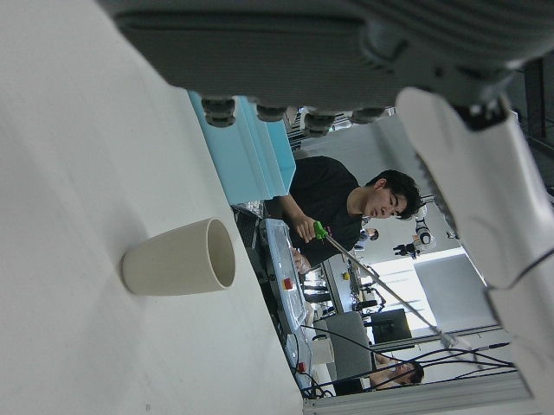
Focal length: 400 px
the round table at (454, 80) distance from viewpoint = Not in view.
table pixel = (78, 199)
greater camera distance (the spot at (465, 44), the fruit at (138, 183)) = Not in frame.
